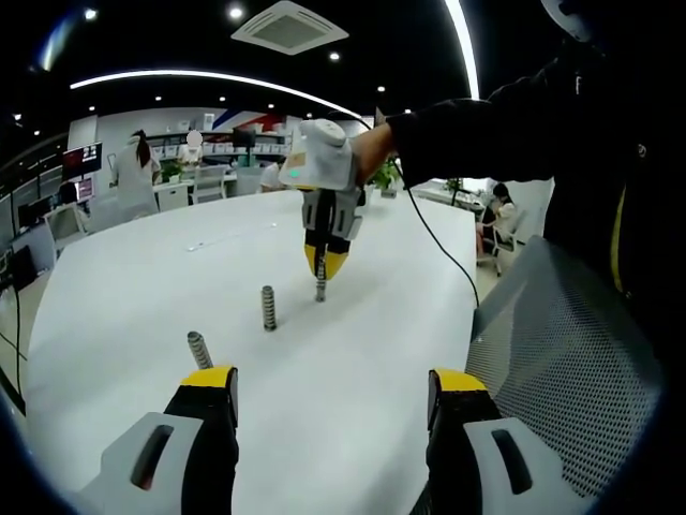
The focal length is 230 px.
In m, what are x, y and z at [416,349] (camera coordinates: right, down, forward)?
(0.097, 0.102, 0.256)

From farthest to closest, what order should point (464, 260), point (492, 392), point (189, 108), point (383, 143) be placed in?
point (189, 108), point (464, 260), point (383, 143), point (492, 392)

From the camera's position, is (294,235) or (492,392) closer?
(492,392)

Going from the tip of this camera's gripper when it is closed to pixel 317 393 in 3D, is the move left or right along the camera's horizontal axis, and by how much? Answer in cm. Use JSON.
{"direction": "left", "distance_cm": 2.3}

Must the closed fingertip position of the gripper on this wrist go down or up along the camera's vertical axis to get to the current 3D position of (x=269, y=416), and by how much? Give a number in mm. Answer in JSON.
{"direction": "down", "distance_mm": 73}

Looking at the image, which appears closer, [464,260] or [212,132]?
[464,260]

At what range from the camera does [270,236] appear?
1.922ft

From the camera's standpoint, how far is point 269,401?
6.92 inches

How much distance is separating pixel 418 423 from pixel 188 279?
0.41 metres

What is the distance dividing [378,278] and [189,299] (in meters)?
0.33

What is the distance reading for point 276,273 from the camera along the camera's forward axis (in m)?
0.40

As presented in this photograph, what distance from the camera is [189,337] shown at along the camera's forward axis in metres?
0.16

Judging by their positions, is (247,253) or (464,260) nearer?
(247,253)

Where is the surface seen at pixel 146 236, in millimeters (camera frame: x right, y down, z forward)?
(-611, -95, 528)

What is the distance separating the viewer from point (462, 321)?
312 millimetres

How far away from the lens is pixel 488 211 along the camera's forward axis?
8.792 feet

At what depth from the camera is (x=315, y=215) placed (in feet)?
0.97

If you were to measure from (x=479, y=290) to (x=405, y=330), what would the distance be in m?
2.21

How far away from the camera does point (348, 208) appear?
0.27 m

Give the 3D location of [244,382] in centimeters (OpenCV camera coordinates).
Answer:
(-9.2, 11.5, 19.0)

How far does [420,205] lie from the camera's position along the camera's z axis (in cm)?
140.8

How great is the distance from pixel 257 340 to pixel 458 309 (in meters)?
0.31

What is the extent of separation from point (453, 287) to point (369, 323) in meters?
0.23

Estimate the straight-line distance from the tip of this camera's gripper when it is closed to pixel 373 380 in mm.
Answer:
117

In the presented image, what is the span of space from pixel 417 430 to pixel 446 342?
0.14 metres

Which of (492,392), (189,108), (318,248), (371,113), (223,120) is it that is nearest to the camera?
(492,392)

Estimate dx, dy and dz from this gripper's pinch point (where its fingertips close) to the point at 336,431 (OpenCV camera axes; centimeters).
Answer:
(-0.5, 8.2, 4.0)
